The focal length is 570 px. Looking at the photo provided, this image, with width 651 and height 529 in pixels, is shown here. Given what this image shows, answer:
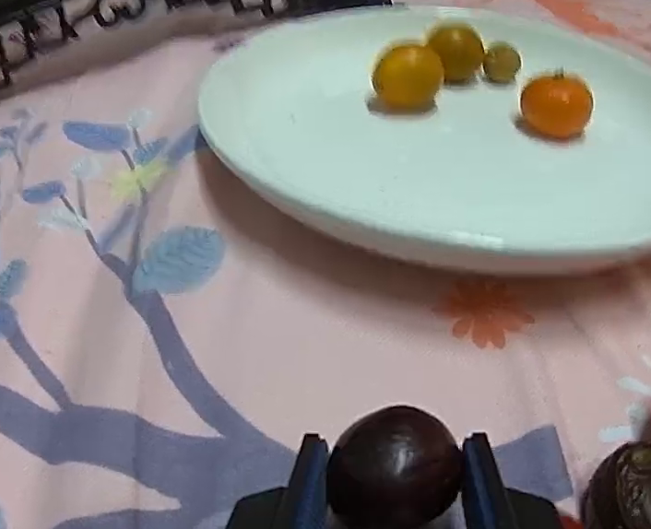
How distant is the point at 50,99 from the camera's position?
0.327 meters

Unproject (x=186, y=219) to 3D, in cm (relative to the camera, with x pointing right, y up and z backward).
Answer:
(-5.5, 1.8, -21.9)

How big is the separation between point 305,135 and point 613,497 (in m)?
0.210

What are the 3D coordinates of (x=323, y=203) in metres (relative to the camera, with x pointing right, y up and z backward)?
(-0.001, 0.019, -0.174)

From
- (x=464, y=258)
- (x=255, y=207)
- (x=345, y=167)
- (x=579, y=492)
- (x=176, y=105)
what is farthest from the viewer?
(x=176, y=105)

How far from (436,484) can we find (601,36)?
457 mm

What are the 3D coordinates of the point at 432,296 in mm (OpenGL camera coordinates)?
(37, -11, -195)

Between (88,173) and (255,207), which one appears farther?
(88,173)

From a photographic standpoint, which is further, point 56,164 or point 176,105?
point 176,105

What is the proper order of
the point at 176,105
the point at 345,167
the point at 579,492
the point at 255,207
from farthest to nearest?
the point at 176,105 → the point at 345,167 → the point at 255,207 → the point at 579,492

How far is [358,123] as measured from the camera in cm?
28.2

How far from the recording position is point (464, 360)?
173 mm

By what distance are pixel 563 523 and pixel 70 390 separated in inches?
5.78

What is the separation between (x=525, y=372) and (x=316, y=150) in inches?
5.62

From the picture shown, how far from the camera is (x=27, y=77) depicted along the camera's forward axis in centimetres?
34.1

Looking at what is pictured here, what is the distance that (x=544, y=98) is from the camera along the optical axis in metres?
0.256

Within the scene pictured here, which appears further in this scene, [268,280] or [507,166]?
[507,166]

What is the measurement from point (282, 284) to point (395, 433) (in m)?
0.095

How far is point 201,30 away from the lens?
396mm

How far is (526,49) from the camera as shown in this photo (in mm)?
330

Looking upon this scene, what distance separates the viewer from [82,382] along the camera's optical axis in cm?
16.6

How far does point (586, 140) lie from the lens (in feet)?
0.884

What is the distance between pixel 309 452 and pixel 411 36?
30.1 centimetres
